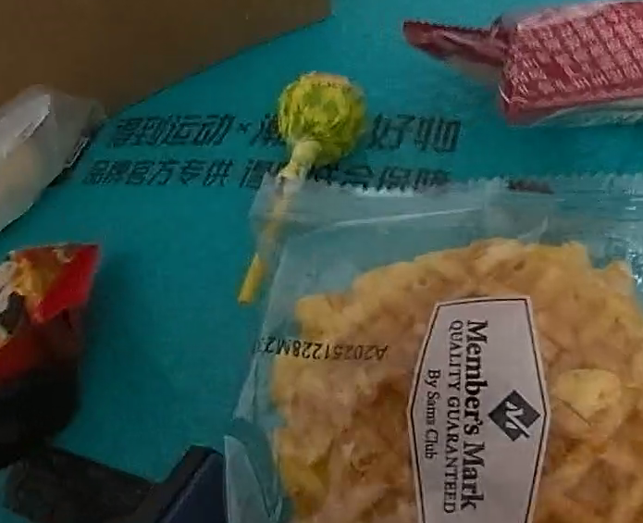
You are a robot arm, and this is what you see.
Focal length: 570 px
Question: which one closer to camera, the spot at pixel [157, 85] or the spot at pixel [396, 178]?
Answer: The spot at pixel [396, 178]

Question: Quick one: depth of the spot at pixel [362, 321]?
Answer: 0.105 m

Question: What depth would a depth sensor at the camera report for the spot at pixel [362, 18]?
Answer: 0.216 m

